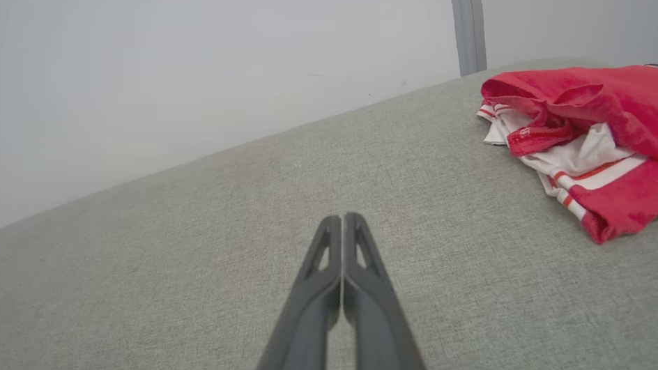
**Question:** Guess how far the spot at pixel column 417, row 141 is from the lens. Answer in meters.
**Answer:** 0.33 m.

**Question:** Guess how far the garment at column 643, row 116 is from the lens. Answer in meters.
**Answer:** 0.20 m.

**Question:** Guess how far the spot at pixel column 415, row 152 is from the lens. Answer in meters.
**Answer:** 0.31 m.

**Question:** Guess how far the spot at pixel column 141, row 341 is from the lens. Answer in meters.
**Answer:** 0.24 m.

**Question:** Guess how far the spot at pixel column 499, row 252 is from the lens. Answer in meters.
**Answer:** 0.21 m.

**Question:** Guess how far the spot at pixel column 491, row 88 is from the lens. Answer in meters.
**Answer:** 0.27 m.

